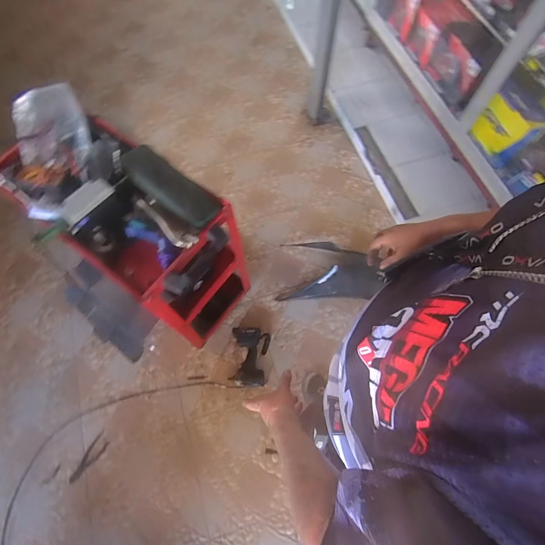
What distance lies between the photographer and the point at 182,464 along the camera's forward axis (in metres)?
1.257

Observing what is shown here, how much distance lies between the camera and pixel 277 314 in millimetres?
1467

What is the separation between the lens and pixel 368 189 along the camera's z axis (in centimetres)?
172.5

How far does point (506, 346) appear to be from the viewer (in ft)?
0.584

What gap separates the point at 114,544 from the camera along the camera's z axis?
1.159 m

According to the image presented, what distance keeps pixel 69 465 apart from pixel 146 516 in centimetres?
35.6

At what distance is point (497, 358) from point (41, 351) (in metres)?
1.674

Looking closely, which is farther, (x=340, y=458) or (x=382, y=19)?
(x=382, y=19)

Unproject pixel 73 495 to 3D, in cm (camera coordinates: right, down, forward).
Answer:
(-73.2, 82.1, 121.7)

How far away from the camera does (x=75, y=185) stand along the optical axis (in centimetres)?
89.7

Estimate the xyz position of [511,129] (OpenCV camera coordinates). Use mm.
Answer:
(976, -583, 1349)

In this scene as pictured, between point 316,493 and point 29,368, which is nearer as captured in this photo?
point 316,493

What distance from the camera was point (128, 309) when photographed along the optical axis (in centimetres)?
104.9

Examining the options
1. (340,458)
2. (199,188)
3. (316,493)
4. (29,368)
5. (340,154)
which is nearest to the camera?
(316,493)

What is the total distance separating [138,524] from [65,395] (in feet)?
1.863

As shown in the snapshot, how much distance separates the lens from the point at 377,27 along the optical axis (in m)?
1.924

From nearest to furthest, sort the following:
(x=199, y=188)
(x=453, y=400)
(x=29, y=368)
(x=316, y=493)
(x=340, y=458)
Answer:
1. (x=453, y=400)
2. (x=316, y=493)
3. (x=340, y=458)
4. (x=199, y=188)
5. (x=29, y=368)

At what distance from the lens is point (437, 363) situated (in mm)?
209

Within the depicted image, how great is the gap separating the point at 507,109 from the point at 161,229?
145.3cm

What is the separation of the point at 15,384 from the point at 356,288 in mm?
1464

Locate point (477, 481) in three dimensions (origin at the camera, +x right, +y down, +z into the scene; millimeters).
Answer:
(91, 93, 147)

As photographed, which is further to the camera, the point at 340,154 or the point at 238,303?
the point at 340,154

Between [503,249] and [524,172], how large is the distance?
1.378 meters
